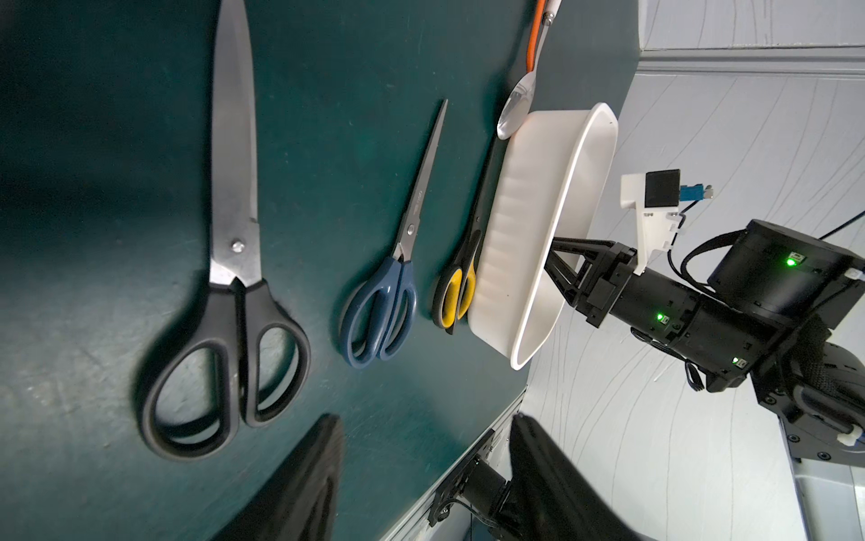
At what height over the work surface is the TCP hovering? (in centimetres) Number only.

9.3

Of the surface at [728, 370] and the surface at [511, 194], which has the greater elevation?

surface at [728, 370]

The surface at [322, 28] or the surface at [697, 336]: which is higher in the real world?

surface at [697, 336]

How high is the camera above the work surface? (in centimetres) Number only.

12.9

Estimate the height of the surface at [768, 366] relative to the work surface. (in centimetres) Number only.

22.8

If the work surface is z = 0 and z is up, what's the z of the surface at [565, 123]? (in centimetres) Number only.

4.7

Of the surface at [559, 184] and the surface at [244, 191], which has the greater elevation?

surface at [559, 184]

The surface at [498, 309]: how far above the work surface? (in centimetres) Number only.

3.7

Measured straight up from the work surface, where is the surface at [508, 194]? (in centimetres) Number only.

1.7

